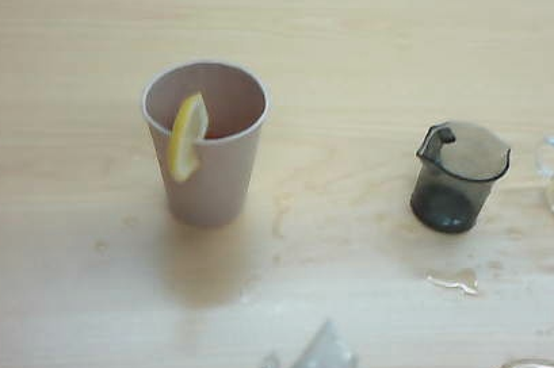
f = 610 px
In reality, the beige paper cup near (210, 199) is 6.4 centimetres wide.
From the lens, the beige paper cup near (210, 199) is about 38.6 centimetres away.
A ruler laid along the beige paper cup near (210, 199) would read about 10.5 centimetres.
